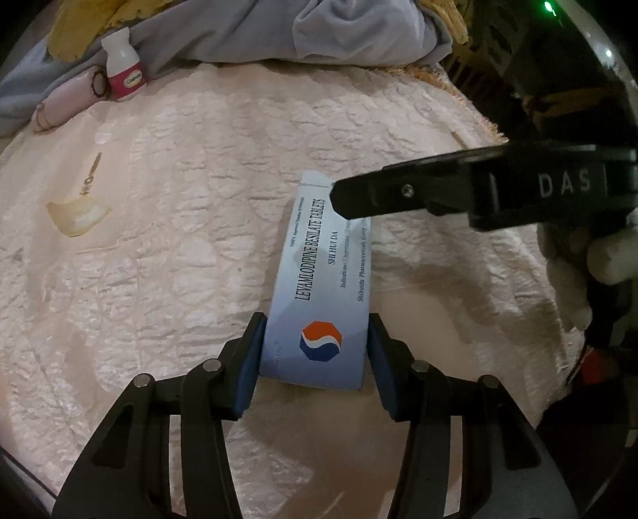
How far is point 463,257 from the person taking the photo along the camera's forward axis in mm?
151

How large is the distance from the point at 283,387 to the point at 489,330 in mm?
131

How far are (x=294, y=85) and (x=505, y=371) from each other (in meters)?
0.325

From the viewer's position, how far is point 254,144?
0.179m

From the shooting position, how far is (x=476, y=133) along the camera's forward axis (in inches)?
9.09

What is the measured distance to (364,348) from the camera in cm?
10.1

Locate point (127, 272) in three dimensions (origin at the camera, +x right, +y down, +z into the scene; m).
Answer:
(-0.117, 0.007, 0.120)

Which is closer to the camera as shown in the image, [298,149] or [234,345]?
[234,345]

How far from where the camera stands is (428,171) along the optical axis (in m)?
0.072

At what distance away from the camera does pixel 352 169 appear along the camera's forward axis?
0.590 feet

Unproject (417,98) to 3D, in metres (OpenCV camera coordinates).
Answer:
(0.127, -0.204, 0.240)

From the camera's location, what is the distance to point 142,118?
17.6cm

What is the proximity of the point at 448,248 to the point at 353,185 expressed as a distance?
9.7cm

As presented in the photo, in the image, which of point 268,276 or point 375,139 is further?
point 375,139

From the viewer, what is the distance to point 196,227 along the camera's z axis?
0.142m

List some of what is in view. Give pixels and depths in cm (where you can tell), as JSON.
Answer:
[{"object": "pink label", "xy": [125, 75]}, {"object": "quilted pink bedspread", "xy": [179, 199], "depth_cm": 14.8}, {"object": "pale blue medicine box", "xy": [323, 288], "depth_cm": 11.0}]

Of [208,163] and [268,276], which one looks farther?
[208,163]

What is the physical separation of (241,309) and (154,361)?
0.187ft
